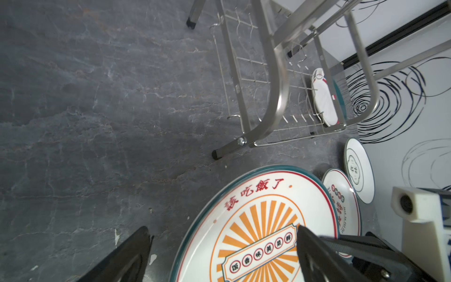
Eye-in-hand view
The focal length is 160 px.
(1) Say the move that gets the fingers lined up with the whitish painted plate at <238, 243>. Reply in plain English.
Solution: Roughly 0.015 m right and 0.060 m down.
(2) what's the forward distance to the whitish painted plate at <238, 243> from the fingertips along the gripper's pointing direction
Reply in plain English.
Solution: Close to 0.034 m.
